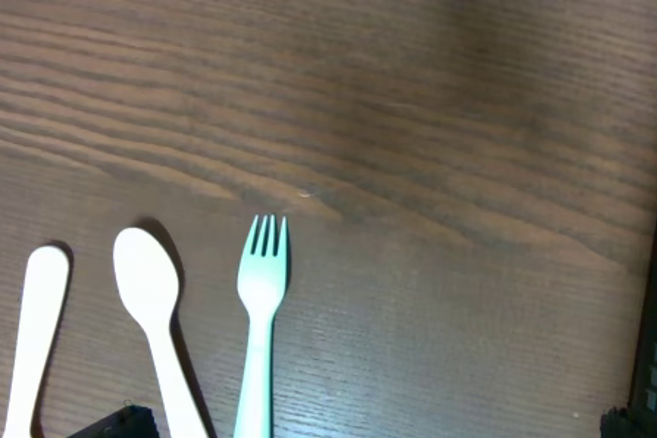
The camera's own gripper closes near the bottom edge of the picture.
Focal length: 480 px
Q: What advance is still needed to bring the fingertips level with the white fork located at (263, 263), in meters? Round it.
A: Something like 0.16 meters.
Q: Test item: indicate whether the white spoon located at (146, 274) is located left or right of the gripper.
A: Left.
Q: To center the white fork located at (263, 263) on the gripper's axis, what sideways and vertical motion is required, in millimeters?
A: Move 59 millimeters left and 40 millimeters down.
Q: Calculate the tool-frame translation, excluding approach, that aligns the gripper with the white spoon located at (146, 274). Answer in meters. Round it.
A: You'd move 0.12 meters left and 0.05 meters down.
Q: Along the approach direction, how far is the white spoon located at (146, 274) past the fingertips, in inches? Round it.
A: 6 inches or so.
